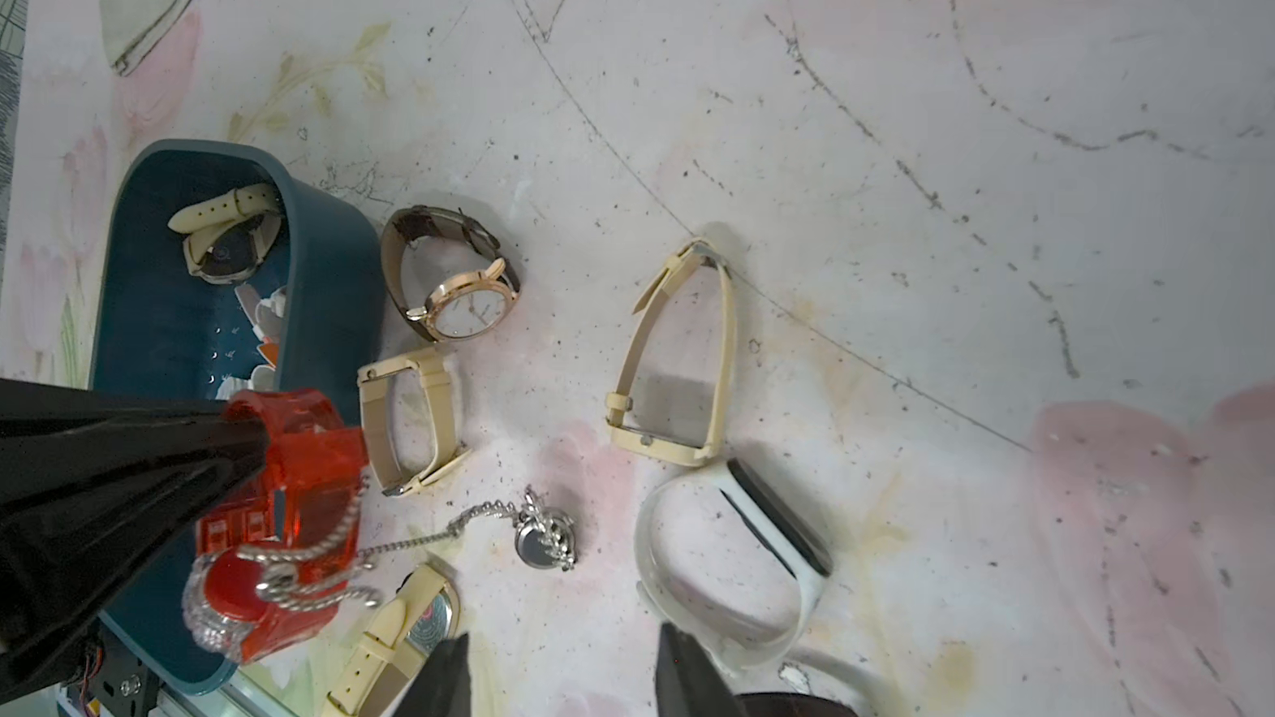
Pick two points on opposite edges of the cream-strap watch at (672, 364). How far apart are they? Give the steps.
Physical span ~ 7.6 cm
Opposite edges: (657, 459), (694, 239)
Span in pixels = sqrt((694 - 657)**2 + (459 - 239)**2) = 223 px
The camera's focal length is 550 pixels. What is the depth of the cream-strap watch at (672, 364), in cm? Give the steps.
Depth = focal length * physical span / span in pixels = 550 * 7.6 / 223 = 18.7 cm
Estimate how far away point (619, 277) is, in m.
0.231
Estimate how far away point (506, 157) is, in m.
0.260
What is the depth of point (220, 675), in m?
0.251
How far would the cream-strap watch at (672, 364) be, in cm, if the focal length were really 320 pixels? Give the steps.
Depth = focal length * physical span / span in pixels = 320 * 7.6 / 223 = 10.9 cm
